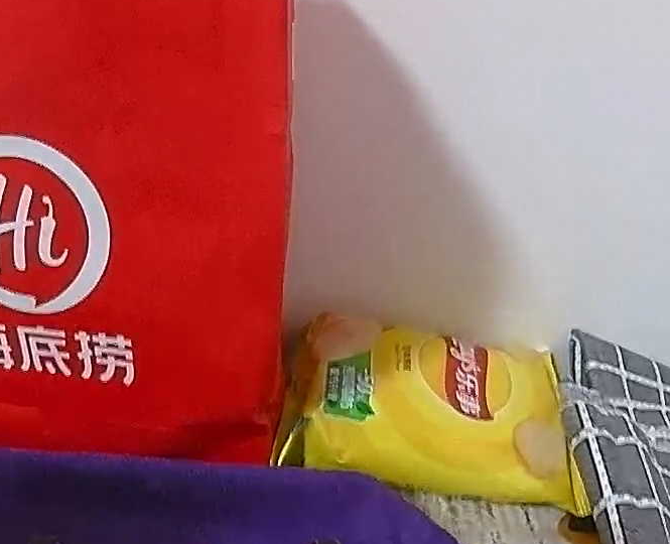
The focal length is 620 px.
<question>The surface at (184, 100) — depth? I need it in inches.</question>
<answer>Close to 8.3 inches.</answer>
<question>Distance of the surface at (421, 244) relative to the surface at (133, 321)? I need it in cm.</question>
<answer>~19.3 centimeters</answer>
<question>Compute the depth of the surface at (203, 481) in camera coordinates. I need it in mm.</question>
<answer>Roughly 283 millimeters from the viewpoint.</answer>
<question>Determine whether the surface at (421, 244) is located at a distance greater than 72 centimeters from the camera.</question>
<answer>No</answer>
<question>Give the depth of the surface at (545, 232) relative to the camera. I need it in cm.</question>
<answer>38.4 centimeters.</answer>
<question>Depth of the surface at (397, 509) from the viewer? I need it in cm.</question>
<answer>Close to 28.1 centimeters.</answer>
